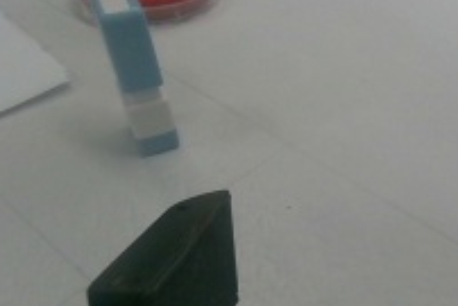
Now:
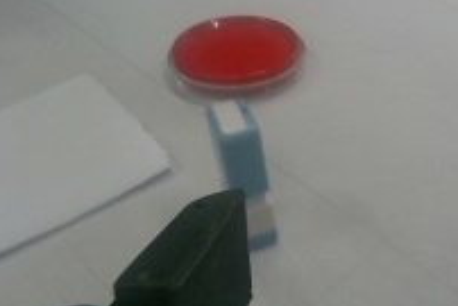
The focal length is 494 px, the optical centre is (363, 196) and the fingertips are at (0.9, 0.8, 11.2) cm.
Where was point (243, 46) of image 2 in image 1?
out of view
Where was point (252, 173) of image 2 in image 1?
[141, 63]
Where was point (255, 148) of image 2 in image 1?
[141, 33]
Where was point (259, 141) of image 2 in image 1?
[146, 28]
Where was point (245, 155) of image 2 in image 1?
[130, 39]
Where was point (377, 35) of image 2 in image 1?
out of view
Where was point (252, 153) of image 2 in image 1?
[139, 39]
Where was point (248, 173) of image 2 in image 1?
[135, 61]
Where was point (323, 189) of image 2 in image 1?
[229, 101]
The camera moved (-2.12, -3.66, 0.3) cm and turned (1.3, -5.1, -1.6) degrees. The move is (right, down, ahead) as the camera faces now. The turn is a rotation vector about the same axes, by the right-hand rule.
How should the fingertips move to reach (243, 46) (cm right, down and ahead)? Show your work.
Match in image 1: out of view, so can't triangulate
Estimated depth ≈ 29.6 cm
Right of the camera = (x - centre x) * depth / focal length = (243 - 363) * 29.6 / 494 = -7.2 cm
Down from the camera = (y - centre y) * depth / focal length = (46 - 196) * 29.6 / 494 = -9.0 cm
Offset = (right, down, depth) - fingertips = (-7.2, -9.0, 29.6) - (0.9, 0.8, 11.2) = (-8.1, -9.8, 18.4) cm
Between the fingers? no
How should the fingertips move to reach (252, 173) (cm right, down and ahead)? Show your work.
Match in image 1: (141, 63)
Lens distortion: small
With the camera's turn undone = (141, 63) rotated by (-1.3, 5.1, 1.6) degrees = (196, 74)
Parallax in y = 74 - 173 = -99 px
Pixels from centre = 74 - 196 = -122 px
Depth = (focal length * move down - pixels from centre * move ahead) / parallax = (494 * (-3.66) - (-122) * 0.3) / (-99) = (-1808.04 - (-36.6)) / (-99) = -1771.44 / (-99) = 17.9 cm
Right of the camera = (x - centre x) * depth / focal length = (252 - 363) * 17.9 / 494 = -4.0 cm
Down from the camera = (y - centre y) * depth / focal length = (173 - 196) * 17.9 / 494 = -0.8 cm
Offset = (right, down, depth) - fingertips = (-4.0, -0.8, 17.9) - (0.9, 0.8, 11.2) = (-4.9, -1.6, 6.7) cm
Between the fingers? no
